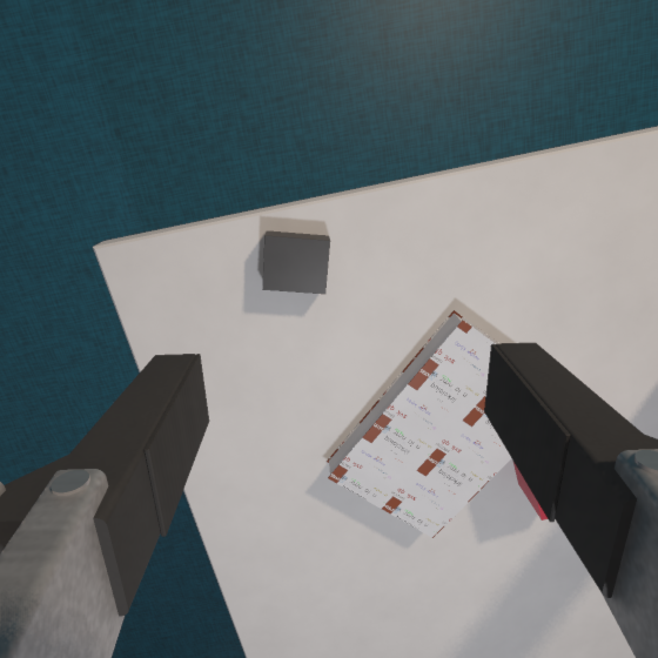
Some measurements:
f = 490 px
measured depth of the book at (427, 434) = 16.9 inches
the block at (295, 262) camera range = 14.6 inches
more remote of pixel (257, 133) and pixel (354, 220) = pixel (257, 133)
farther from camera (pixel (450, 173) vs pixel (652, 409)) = pixel (652, 409)
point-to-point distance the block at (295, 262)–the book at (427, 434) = 7.5 inches
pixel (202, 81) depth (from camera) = 46.1 inches
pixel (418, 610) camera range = 21.2 inches
